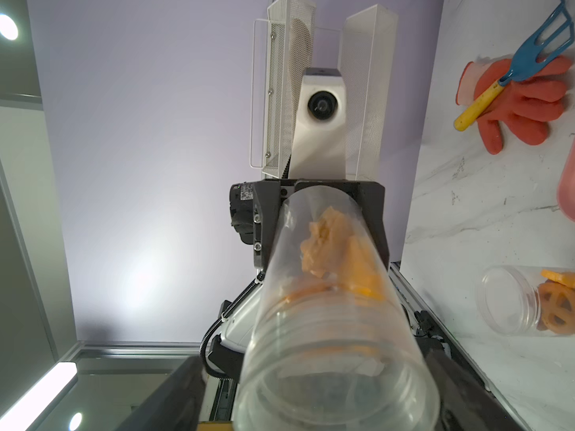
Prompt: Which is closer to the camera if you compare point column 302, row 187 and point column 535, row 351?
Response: Point column 302, row 187.

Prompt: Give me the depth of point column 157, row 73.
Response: 66.8 centimeters.

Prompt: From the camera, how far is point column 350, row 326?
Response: 7.5 centimeters.

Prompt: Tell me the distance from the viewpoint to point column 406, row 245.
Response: 71.1 centimeters.

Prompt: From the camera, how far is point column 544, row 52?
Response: 32.3 centimeters.

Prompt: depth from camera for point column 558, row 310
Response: 24.1 centimeters.

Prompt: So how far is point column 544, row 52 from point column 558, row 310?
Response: 31.1 centimeters.

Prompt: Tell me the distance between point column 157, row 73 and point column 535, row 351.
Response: 86.8 centimeters.

